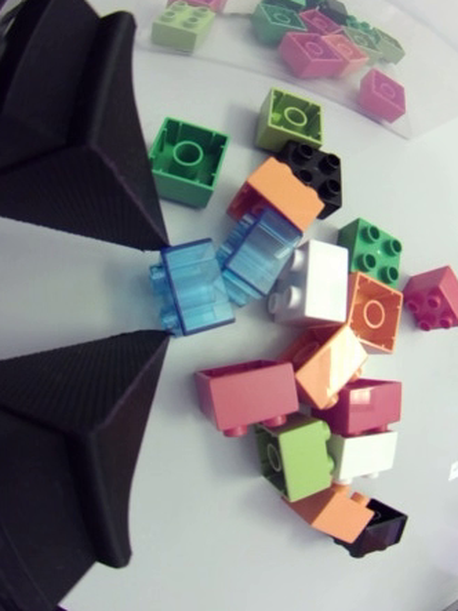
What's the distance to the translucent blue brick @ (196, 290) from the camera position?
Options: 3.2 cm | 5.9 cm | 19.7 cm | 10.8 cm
10.8 cm

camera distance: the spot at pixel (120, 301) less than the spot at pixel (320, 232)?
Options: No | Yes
Yes

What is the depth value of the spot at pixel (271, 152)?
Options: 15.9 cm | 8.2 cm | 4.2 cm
15.9 cm

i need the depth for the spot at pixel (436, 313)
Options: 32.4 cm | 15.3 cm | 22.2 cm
15.3 cm

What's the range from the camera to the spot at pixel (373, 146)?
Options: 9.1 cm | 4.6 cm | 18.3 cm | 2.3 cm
18.3 cm

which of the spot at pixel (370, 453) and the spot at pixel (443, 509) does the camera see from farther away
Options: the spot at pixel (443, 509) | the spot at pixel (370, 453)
the spot at pixel (443, 509)

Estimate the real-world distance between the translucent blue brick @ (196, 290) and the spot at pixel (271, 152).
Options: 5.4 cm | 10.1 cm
10.1 cm

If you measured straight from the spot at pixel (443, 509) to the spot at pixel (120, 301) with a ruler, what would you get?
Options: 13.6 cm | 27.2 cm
27.2 cm

